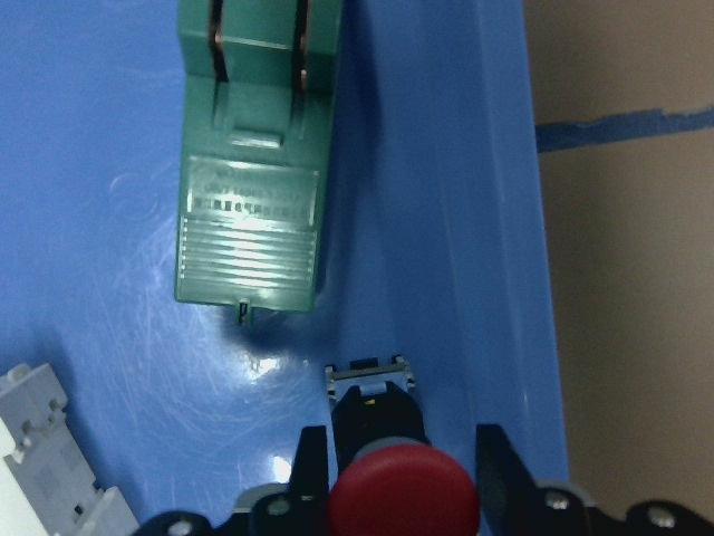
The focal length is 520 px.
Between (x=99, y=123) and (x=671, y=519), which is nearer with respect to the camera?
(x=671, y=519)

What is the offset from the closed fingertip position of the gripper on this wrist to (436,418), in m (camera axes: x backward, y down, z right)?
(-0.039, 0.000, 0.017)

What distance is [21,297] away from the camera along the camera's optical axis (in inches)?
7.06

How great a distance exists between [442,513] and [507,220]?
92 millimetres

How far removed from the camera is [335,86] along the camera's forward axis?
0.485 feet

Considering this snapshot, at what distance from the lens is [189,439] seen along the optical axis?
19.3cm

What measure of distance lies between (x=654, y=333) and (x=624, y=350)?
0.01 metres

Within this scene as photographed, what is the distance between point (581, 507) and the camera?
0.346 ft

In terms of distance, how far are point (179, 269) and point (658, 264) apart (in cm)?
17.7

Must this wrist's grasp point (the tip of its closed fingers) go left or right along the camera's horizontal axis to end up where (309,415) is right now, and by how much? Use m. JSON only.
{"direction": "left", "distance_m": 0.032}

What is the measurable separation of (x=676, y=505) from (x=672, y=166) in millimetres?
140

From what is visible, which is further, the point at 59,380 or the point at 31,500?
the point at 59,380

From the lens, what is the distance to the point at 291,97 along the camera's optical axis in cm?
14.9

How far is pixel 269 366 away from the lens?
19.2cm

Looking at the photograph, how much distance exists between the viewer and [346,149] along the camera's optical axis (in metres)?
0.18

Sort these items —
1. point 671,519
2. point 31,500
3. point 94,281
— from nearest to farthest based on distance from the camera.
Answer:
point 671,519 → point 31,500 → point 94,281

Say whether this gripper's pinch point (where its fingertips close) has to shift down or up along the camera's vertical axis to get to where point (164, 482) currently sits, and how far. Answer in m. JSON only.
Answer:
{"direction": "down", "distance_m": 0.023}

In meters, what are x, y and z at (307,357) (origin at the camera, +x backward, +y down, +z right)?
(-0.192, 0.033, -0.020)

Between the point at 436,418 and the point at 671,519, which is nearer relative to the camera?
the point at 671,519

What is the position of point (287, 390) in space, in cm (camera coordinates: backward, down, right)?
(-19.4, 4.5, -2.7)

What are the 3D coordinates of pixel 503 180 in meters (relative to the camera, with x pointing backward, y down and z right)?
(-0.164, -0.028, 0.045)

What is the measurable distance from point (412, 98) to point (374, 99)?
1.3cm

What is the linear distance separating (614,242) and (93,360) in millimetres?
198

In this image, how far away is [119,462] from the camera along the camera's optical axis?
0.630 ft

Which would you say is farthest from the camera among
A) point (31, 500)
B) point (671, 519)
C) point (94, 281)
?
point (94, 281)

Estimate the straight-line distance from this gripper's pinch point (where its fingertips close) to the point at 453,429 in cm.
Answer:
4.7

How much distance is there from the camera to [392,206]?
185 millimetres
